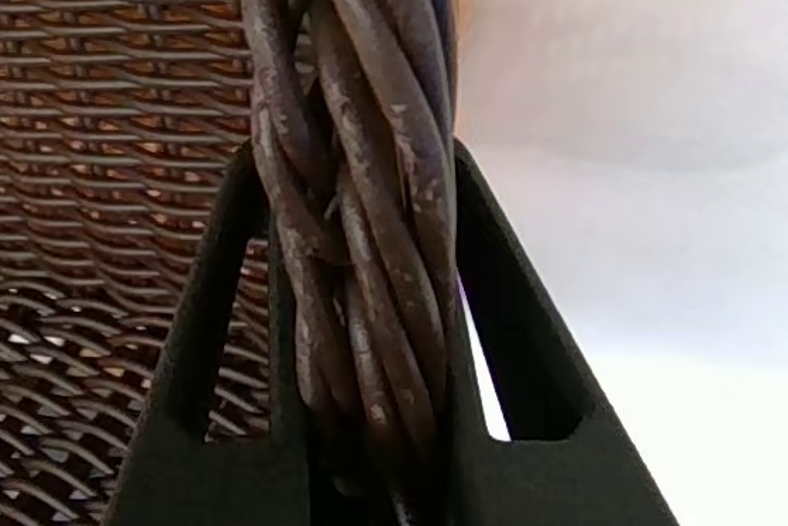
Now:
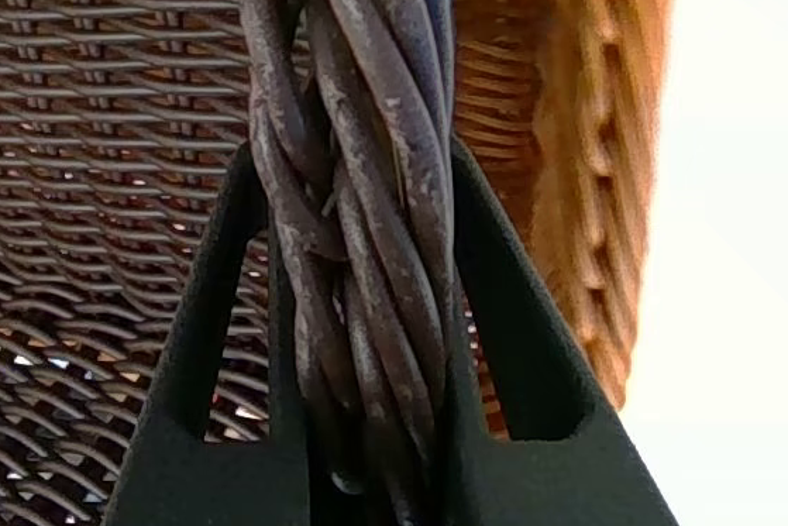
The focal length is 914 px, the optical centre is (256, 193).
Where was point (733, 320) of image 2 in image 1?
[578, 290]
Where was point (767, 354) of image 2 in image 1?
[605, 322]
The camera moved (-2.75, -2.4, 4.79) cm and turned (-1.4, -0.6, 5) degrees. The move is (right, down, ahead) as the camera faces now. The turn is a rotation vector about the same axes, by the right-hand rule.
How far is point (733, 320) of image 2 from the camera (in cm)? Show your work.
Match in image 1: (578, 290)
Lens distortion: small
Corrected for the turn = (578, 290) rotated by (1.4, 0.6, -5) degrees = (594, 239)
Disparity in x = 594 − 733 = -139 px
Pixels from centre = 594 − 256 = 338 px
Depth = (focal length × move right − pixels from centre × move ahead) / disparity = (914 × (-2.75) − 338 × 4.79) / (-139) = (-2513.5 − 1619.02) / (-139) = -4132.52 / (-139) = 29.7 cm
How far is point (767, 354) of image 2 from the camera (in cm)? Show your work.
Match in image 1: (605, 322)
Lens distortion: small
Corrected for the turn = (605, 322) rotated by (1.4, 0.6, -5) degrees = (624, 268)
Disparity in x = 624 − 767 = -143 px
Pixels from centre = 624 − 256 = 368 px
Depth = (focal length × move right − pixels from centre × move ahead) / disparity = (914 × (-2.75) − 368 × 4.79) / (-143) = (-2513.5 − 1762.72) / (-143) = -4276.22 / (-143) = 29.9 cm
